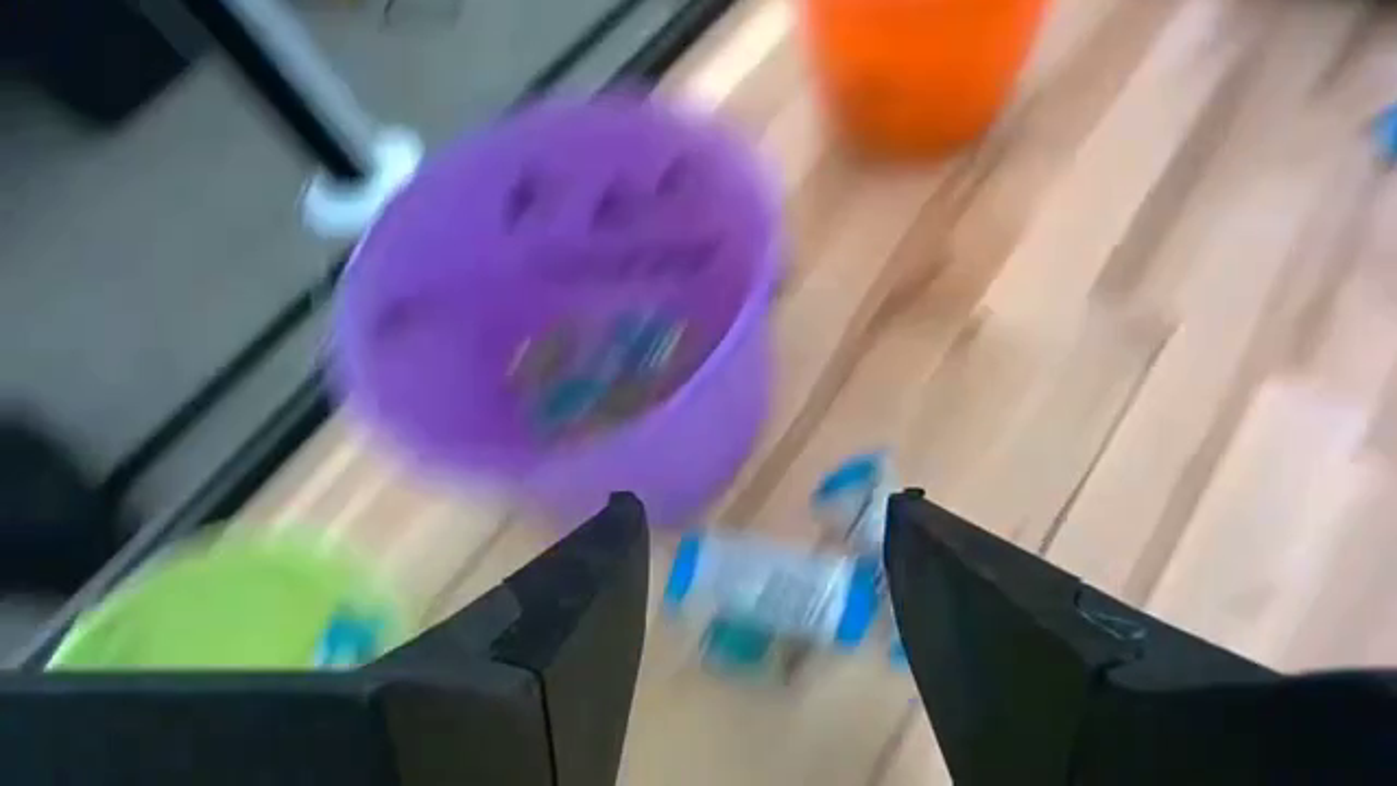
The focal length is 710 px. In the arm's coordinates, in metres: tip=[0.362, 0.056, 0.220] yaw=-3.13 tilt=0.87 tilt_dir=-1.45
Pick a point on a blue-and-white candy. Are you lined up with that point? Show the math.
Blue-and-white candy: at (769, 594)
Spot straight below the gripper: (801, 698)
Gap right in the image: about -0.011 m
Gap up in the image: about 0.043 m
Image right, in the arm's axes = (cos(yaw), sin(yaw)) = (cos(-3.13), sin(-3.13)) = (-1.000, -0.012)
Image up, in the arm's axes = (-sin(yaw), cos(yaw)) = (0.012, -1.000)
Move = gap right * image right + gap up * image up = -0.011 * (-1.000, -0.012) + 0.043 * (0.012, -1.000) = (0.012, -0.043) m
Target = tip + move = (0.362, 0.056) + (0.012, -0.043) = (0.374, 0.013) m
Distance to move = sqrt(0.012^2 + (-0.043)^2) = 0.045 m
Lined up (within 0.02 m)? 0.045 >= 0.02, so no
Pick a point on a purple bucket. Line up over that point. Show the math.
Purple bucket: at (555, 306)
Spot straight below the gripper: (801, 698)
Gap right in the image: about -0.120 m
Gap up in the image: about 0.198 m
Image right, in the arm's axes = (cos(yaw), sin(yaw)) = (cos(-3.13), sin(-3.13)) = (-1.000, -0.012)
Image up, in the arm's axes = (-sin(yaw), cos(yaw)) = (0.012, -1.000)
Move = gap right * image right + gap up * image up = -0.120 * (-1.000, -0.012) + 0.198 * (0.012, -1.000) = (0.122, -0.197) m
Target = tip + move = (0.362, 0.056) + (0.122, -0.197) = (0.484, -0.141) m
Distance to move = sqrt(0.122^2 + (-0.197)^2) = 0.232 m
Lined up before moving (within 0.02 m)? 0.232 >= 0.02, so no
